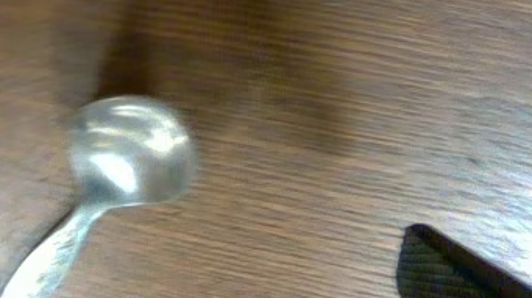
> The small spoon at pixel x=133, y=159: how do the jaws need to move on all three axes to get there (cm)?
1.4 to the left, then 0.7 up, then 2.0 forward
